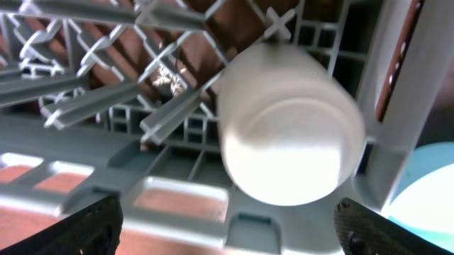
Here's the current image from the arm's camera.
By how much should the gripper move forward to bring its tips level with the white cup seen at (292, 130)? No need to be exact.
1 cm

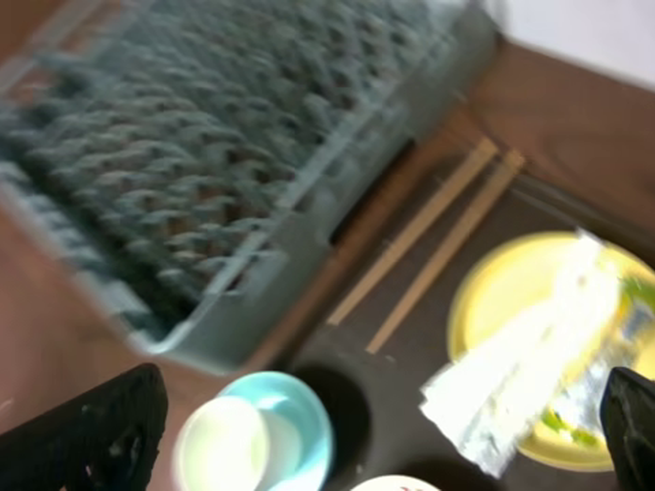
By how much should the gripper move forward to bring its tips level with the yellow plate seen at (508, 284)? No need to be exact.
28 cm

